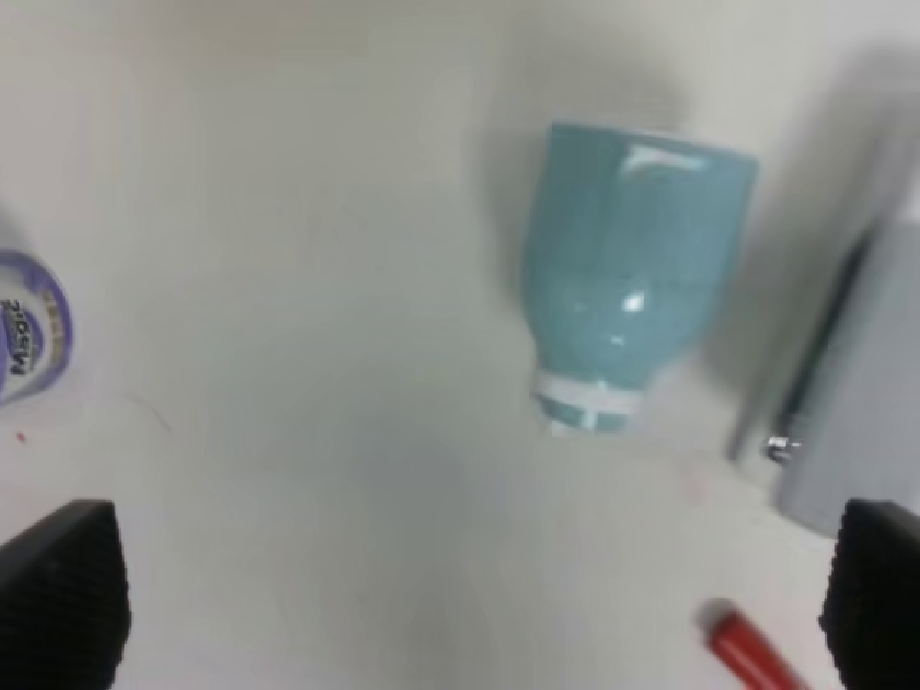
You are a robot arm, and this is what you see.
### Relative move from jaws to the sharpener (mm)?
Right: 43 millimeters / up: 7 millimeters / forward: 111 millimeters.

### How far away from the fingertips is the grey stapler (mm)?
Roughly 149 millimeters.

